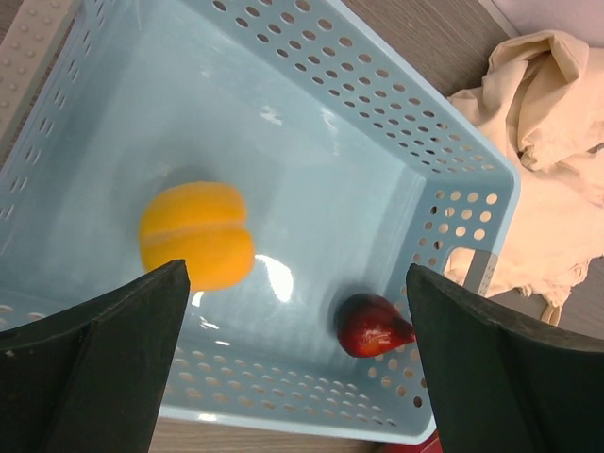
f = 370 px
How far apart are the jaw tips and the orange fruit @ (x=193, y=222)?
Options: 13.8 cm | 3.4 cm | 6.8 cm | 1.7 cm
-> 6.8 cm
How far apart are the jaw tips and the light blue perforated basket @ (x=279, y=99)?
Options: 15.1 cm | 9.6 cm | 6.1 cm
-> 15.1 cm
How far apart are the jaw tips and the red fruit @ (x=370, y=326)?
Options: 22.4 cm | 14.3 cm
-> 14.3 cm
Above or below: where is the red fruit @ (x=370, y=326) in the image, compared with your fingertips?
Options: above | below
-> below
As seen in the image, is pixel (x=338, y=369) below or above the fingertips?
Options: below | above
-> below
